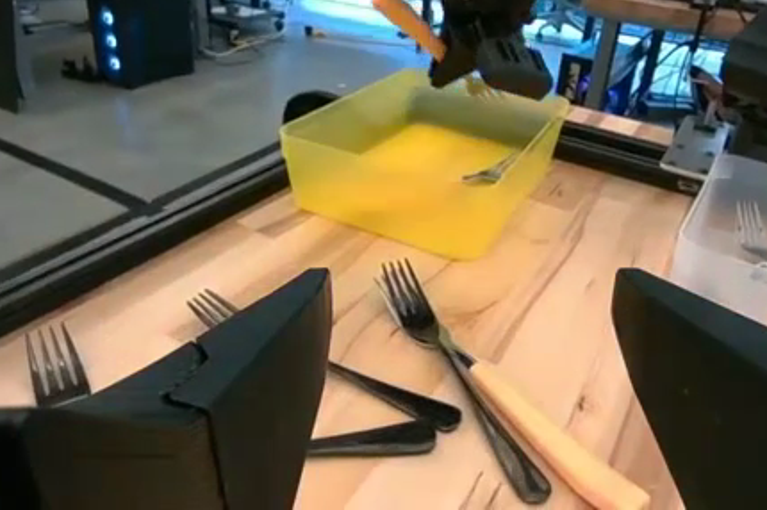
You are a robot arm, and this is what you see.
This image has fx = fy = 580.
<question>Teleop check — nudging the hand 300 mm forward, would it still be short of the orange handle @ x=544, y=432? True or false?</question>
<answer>false</answer>
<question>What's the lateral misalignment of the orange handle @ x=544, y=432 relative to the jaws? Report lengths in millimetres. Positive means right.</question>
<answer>51</answer>
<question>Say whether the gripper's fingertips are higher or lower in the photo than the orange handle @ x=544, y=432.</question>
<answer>higher</answer>
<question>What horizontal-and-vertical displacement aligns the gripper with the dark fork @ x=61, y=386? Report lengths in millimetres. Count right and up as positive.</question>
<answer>-199, -141</answer>
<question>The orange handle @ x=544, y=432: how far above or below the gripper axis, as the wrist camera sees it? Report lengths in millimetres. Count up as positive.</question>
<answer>-154</answer>
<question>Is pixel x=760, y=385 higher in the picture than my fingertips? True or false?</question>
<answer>false</answer>
